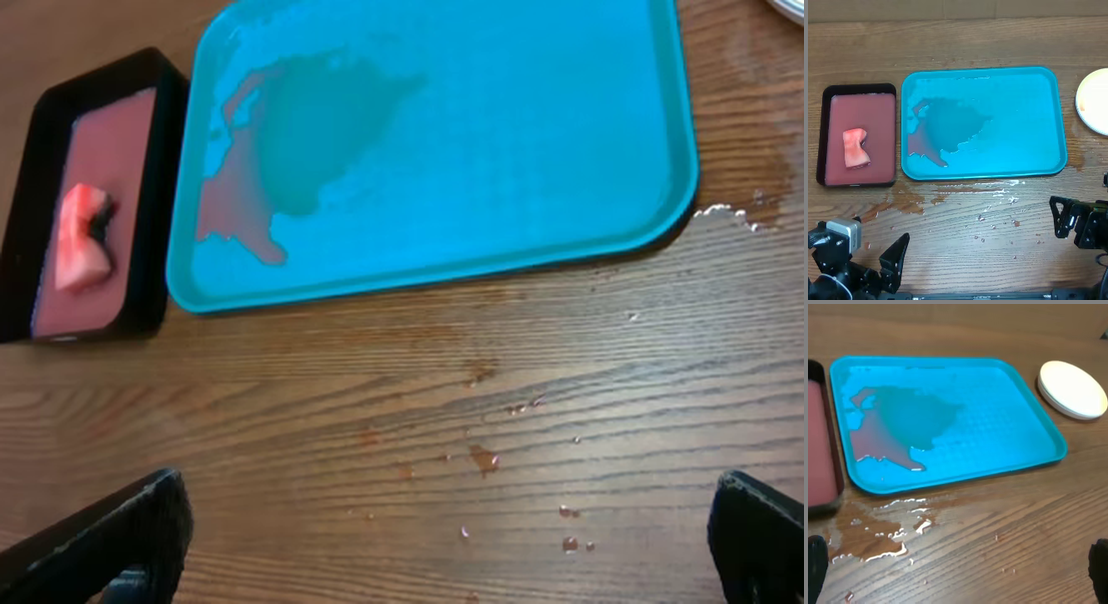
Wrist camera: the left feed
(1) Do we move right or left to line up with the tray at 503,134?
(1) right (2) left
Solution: (1) right
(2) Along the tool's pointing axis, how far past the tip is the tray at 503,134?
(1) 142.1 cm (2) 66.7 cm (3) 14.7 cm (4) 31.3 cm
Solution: (4) 31.3 cm
